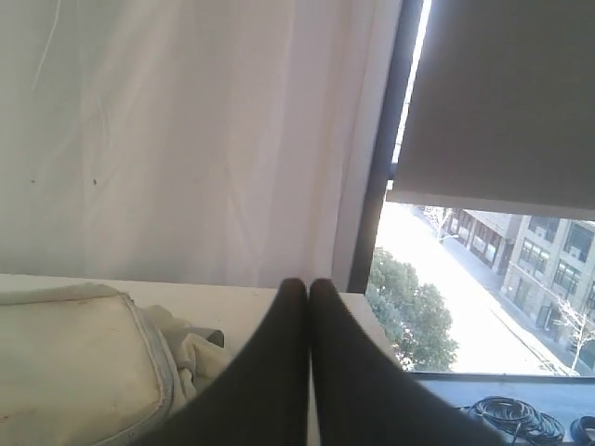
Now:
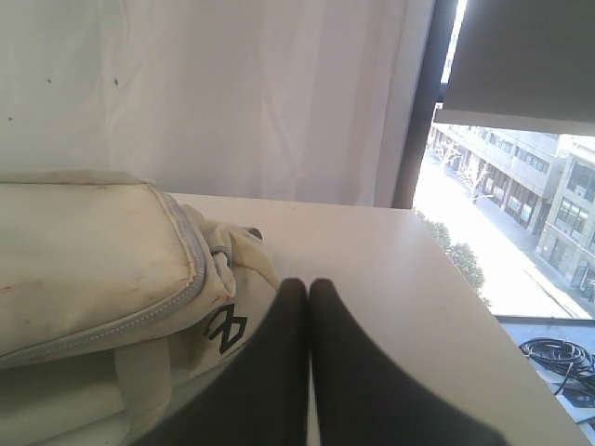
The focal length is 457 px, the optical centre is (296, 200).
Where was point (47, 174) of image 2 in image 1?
[35, 291]
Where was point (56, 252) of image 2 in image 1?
[46, 378]
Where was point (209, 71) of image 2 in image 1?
[182, 173]
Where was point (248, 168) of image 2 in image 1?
[215, 255]
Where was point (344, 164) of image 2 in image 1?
[302, 250]
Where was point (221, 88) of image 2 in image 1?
[192, 187]
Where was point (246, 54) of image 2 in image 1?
[215, 159]
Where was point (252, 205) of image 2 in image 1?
[217, 293]
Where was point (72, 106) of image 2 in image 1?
[54, 204]
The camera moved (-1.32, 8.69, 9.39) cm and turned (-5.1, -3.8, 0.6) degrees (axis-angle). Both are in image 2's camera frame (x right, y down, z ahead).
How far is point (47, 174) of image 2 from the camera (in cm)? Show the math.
Match in image 1: (35, 291)
Lens distortion: small
Corrected for the turn = (35, 291) rotated by (5.1, 3.8, -0.6) degrees = (78, 249)
Shift in y = 249 − 174 = 75 px
Pixels from centre = 249 − 200 = 49 px
Depth = (focal length × move down − pixels from centre × move ahead) / shift = (457 × 8.69 − 49 × 9.39) / 75 = (3971.33 − 460.11) / 75 = 3511.22 / 75 = 46.8 cm
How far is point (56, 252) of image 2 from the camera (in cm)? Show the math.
Match in image 1: (46, 378)
Lens distortion: small
Corrected for the turn = (46, 378) rotated by (5.1, 3.8, -0.6) degrees = (92, 330)
Shift in y = 330 − 252 = 78 px
Pixels from centre = 330 − 200 = 130 px
Depth = (focal length × move down − pixels from centre × move ahead) / shift = (457 × 8.69 − 130 × 9.39) / 78 = (3971.33 − 1220.7) / 78 = 2750.63 / 78 = 35.3 cm
